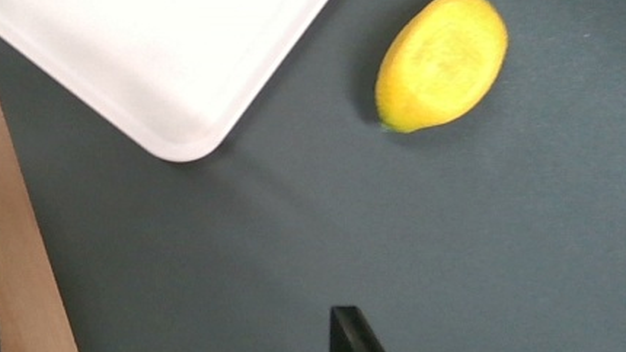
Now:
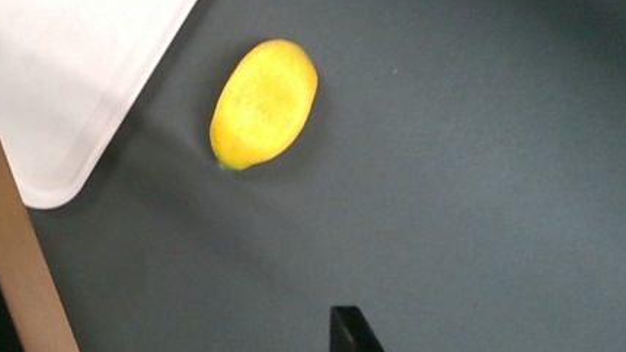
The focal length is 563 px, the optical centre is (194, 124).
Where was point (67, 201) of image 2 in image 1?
[201, 156]
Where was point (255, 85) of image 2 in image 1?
[440, 40]
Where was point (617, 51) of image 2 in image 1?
out of view
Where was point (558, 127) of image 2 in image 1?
out of view
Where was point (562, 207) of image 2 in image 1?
out of view
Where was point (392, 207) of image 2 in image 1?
[565, 186]
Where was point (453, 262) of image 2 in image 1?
out of view
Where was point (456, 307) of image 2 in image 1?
out of view
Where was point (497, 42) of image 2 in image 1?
out of view
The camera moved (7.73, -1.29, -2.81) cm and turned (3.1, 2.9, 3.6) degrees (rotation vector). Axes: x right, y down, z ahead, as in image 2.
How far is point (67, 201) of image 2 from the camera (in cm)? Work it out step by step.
Same point in image 1: (201, 156)
Lens distortion: small
Corrected for the turn = (201, 156) rotated by (-3.1, -2.9, -3.6) degrees = (175, 187)
Parallax in x = 175 - 67 = 108 px
Pixels from centre = 175 - 194 = -19 px
Depth = (focal length * move right - pixels from centre * move ahead) / parallax = (563 * 7.73 - (-19) * (-2.81)) / 108 = (4351.99 - 53.39) / 108 = 4298.6 / 108 = 39.8 cm
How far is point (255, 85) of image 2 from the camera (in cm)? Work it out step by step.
Same point in image 1: (440, 40)
Lens distortion: small
Corrected for the turn = (440, 40) rotated by (-3.1, -2.9, -3.6) degrees = (401, 58)
Parallax in x = 401 - 255 = 146 px
Pixels from centre = 401 - 194 = 207 px
Depth = (focal length * move right - pixels from centre * move ahead) / parallax = (563 * 7.73 - 207 * (-2.81)) / 146 = (4351.99 - (-581.67)) / 146 = 4933.66 / 146 = 33.8 cm
